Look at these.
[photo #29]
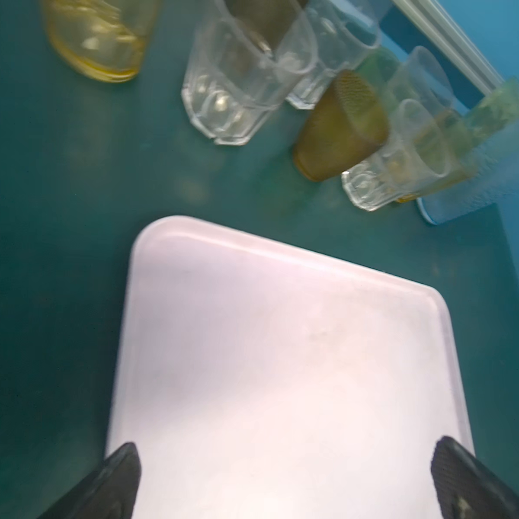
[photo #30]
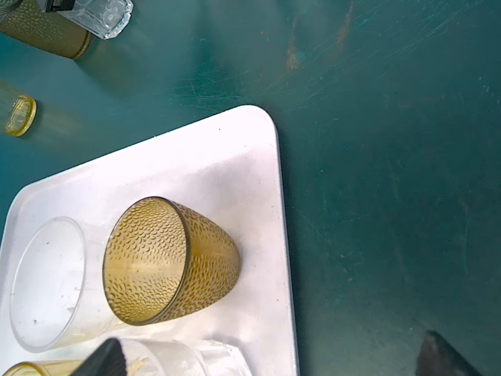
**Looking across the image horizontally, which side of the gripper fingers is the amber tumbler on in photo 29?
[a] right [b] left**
a

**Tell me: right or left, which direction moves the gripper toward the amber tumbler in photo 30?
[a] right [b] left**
b

